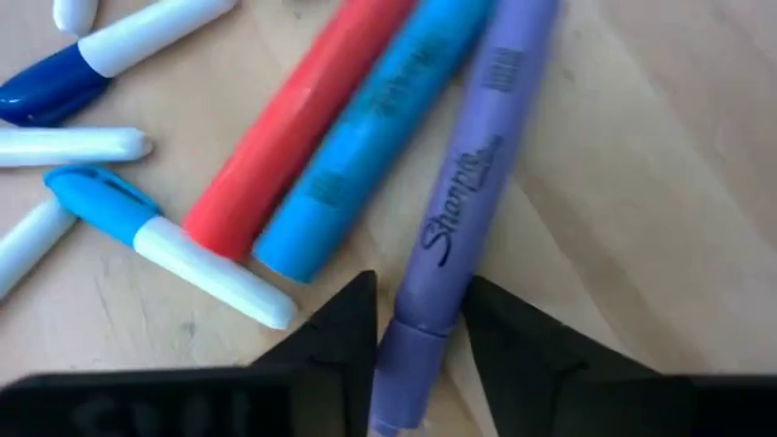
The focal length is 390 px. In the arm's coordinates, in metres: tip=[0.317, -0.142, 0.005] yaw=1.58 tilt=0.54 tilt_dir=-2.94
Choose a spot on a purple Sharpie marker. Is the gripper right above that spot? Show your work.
Purple Sharpie marker: pixel (455, 231)
Going straight down, the gripper lands at: (428, 290)
Error right in the picture ≈ 0.007 m
Error up in the picture ≈ 0.013 m
Picture right, in the arm's axes = (cos(yaw), sin(yaw)) = (cos(1.58), sin(1.58)) = (-0.009, 1.000)
Picture up, in the arm's axes = (-sin(yaw), cos(yaw)) = (-1.000, -0.009)
Move = error right * picture right + error up * picture up = 0.007 * (-0.009, 1.000) + 0.013 * (-1.000, -0.009) = (-0.013, 0.007) m
Target = tip + move = (0.317, -0.142) + (-0.013, 0.007) = (0.304, -0.135) m
Length of the move = sqrt((-0.013)^2 + 0.007^2) = 0.015 m
Lined up (within 0.02 m)? 0.015 < 0.02, so yes
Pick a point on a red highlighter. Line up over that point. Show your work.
Red highlighter: pixel (291, 121)
Going straight down, the gripper lands at: (428, 290)
Error right in the picture ≈ -0.034 m
Error up in the picture ≈ 0.043 m
Picture right, in the arm's axes = (cos(yaw), sin(yaw)) = (cos(1.58), sin(1.58)) = (-0.009, 1.000)
Picture up, in the arm's axes = (-sin(yaw), cos(yaw)) = (-1.000, -0.009)
Move = error right * picture right + error up * picture up = -0.034 * (-0.009, 1.000) + 0.043 * (-1.000, -0.009) = (-0.043, -0.034) m
Target = tip + move = (0.317, -0.142) + (-0.043, -0.034) = (0.274, -0.176) m
Length of the move = sqrt((-0.043)^2 + (-0.034)^2) = 0.055 m
Lined up before the move (within 0.02 m)? 0.055 >= 0.02, so no
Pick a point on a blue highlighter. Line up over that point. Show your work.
Blue highlighter: pixel (363, 153)
Going straight down, the gripper lands at: (428, 290)
Error right in the picture ≈ -0.015 m
Error up in the picture ≈ 0.033 m
Picture right, in the arm's axes = (cos(yaw), sin(yaw)) = (cos(1.58), sin(1.58)) = (-0.009, 1.000)
Picture up, in the arm's axes = (-sin(yaw), cos(yaw)) = (-1.000, -0.009)
Move = error right * picture right + error up * picture up = -0.015 * (-0.009, 1.000) + 0.033 * (-1.000, -0.009) = (-0.033, -0.015) m
Target = tip + move = (0.317, -0.142) + (-0.033, -0.015) = (0.284, -0.157) m
Length of the move = sqrt((-0.033)^2 + (-0.015)^2) = 0.036 m
Lined up before the move (within 0.02 m)? 0.036 >= 0.02, so no
